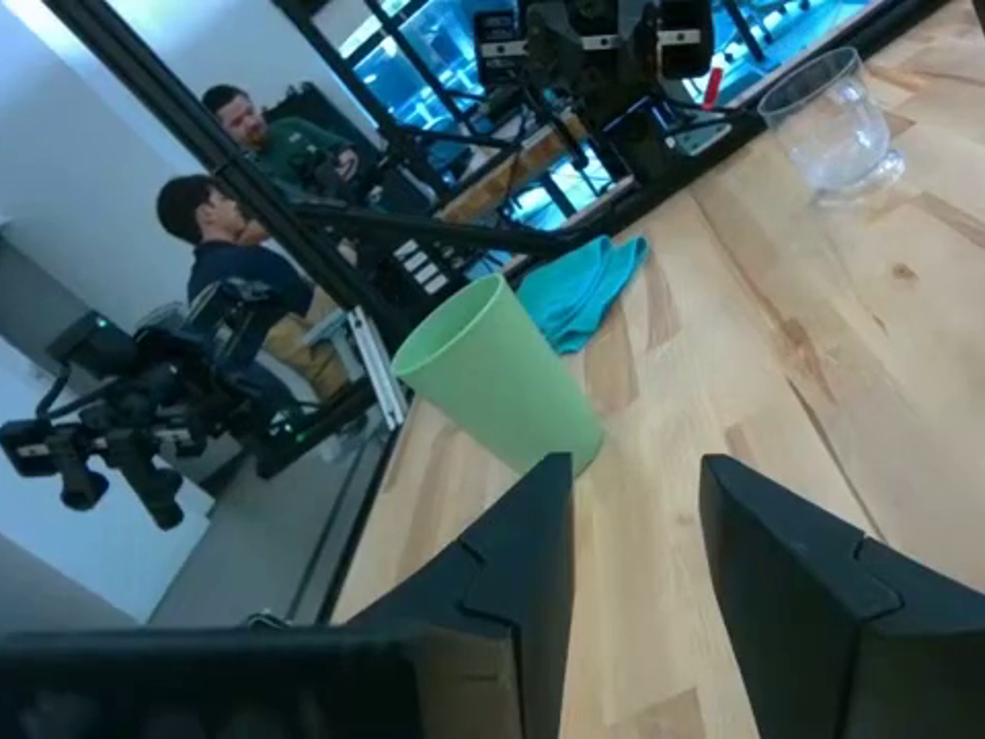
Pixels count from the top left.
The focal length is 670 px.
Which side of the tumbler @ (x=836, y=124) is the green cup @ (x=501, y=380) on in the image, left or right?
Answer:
left
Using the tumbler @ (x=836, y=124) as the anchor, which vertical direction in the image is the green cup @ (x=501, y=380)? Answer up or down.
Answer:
down
